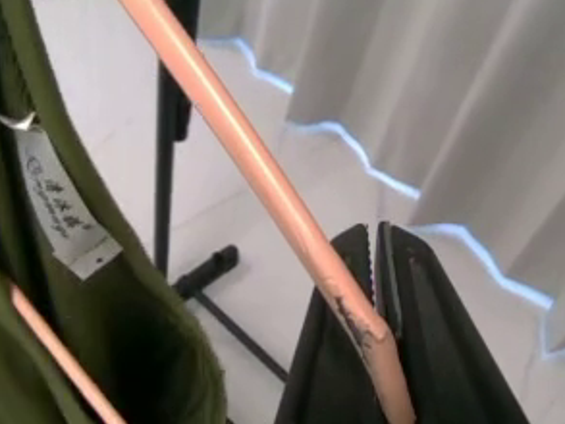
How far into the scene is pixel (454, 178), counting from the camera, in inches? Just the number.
53.0
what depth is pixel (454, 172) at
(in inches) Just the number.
52.6
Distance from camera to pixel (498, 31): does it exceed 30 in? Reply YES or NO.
YES
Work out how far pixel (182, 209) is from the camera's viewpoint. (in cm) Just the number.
138.7
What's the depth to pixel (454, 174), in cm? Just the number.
134.2
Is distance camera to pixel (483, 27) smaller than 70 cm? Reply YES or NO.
NO
